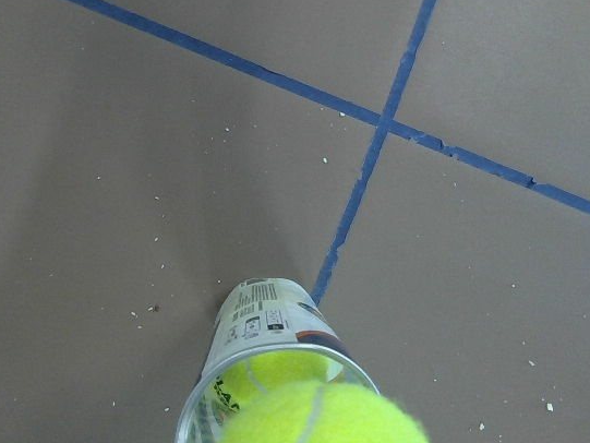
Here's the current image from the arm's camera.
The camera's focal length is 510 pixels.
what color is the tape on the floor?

blue

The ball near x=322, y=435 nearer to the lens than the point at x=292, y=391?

yes

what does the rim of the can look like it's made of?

shiny metal

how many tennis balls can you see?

there are two tennis balls in view.

